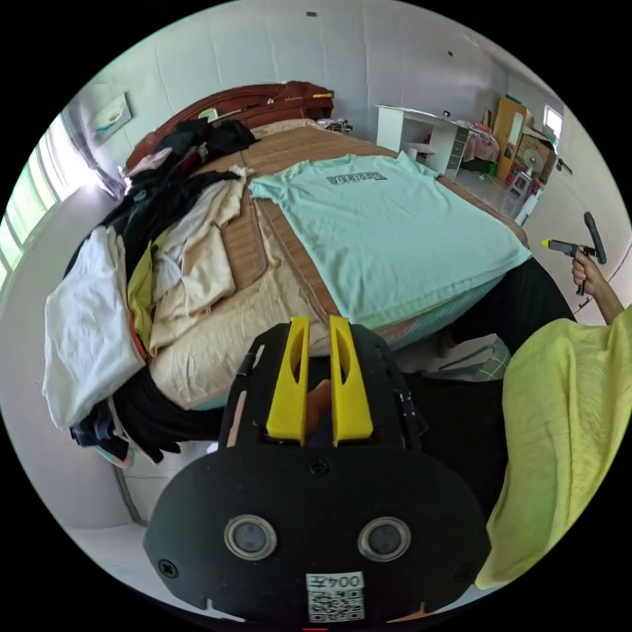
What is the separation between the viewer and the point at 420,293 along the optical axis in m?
0.252

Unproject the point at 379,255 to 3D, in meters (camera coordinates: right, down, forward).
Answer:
(0.106, -0.116, 0.302)

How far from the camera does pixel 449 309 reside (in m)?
0.291

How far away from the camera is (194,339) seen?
9.59 inches

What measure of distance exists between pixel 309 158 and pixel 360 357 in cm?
90.7

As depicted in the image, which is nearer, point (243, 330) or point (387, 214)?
point (243, 330)

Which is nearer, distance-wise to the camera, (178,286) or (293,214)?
(178,286)

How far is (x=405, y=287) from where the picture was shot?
261mm

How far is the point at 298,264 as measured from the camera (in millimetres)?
318

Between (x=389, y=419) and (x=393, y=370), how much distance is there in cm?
2.7

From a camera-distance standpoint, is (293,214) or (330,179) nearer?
(293,214)

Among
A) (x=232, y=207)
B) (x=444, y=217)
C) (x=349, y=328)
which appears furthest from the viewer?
(x=232, y=207)

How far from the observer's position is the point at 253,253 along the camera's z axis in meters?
0.355

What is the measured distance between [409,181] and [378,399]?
27.26 inches

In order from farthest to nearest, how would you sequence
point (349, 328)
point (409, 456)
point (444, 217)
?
point (444, 217) → point (349, 328) → point (409, 456)

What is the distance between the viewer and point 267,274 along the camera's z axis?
1.018 ft

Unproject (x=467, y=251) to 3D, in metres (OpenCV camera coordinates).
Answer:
(0.304, -0.143, 0.290)

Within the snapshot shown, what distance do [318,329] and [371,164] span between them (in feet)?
2.306

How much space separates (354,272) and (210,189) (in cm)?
55.4

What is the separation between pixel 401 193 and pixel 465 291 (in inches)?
14.20

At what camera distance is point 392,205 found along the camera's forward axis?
39.9 cm

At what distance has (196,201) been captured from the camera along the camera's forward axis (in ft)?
1.335

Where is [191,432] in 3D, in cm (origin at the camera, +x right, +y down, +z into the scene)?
(-25.9, 22.5, 28.7)
